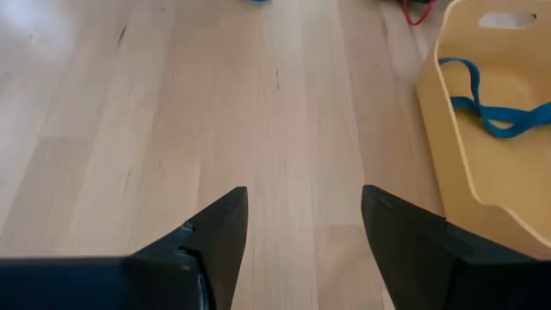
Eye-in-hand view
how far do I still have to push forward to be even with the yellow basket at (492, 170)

roughly 13.0 cm

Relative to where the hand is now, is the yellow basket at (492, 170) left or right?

right

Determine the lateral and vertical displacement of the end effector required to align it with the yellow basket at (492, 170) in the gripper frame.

18.3 cm right; 4.5 cm down

